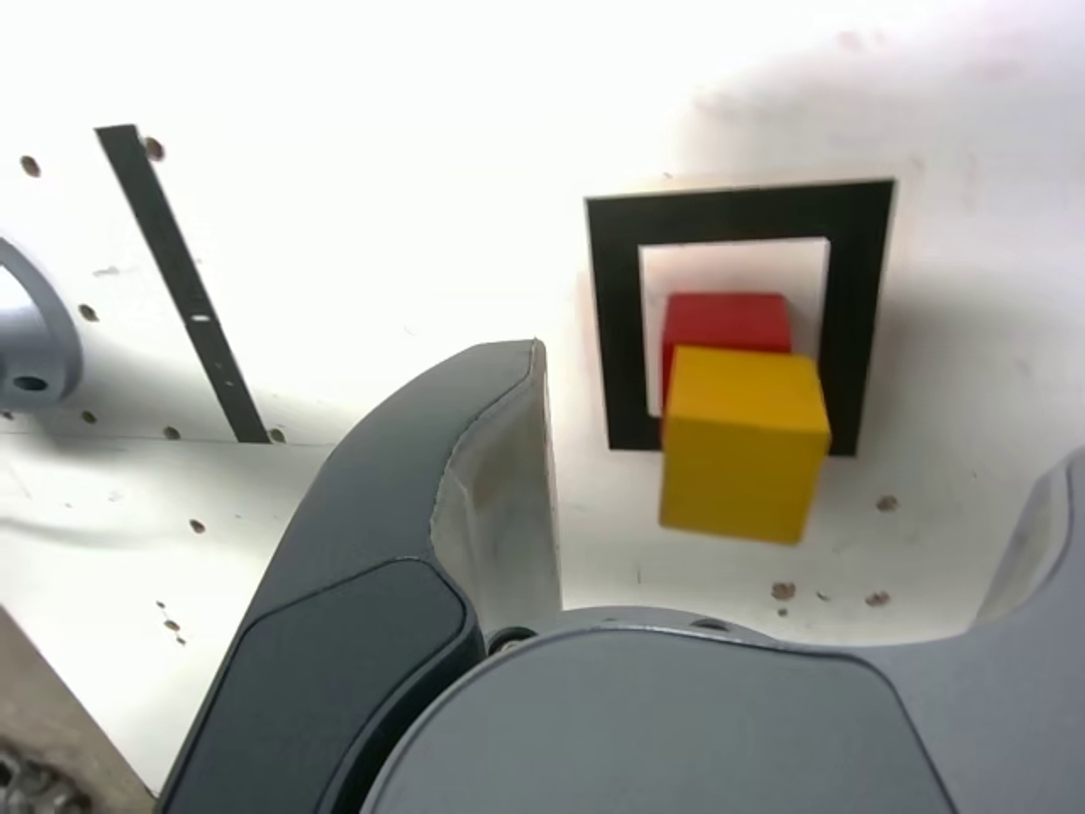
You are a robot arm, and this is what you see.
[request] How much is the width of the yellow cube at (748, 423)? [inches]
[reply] ~1.6 in
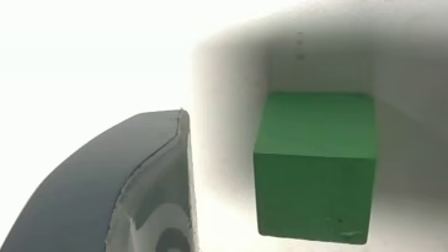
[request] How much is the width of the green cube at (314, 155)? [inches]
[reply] ~1.5 in
